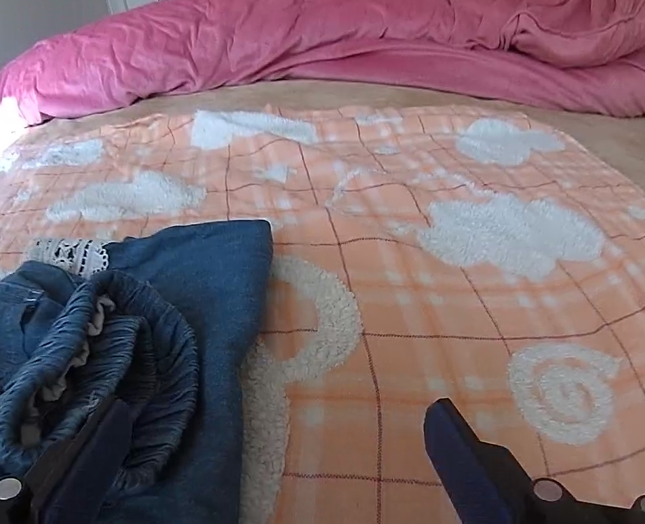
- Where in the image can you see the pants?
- <173, 376>
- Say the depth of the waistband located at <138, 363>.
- Around 15.4 cm
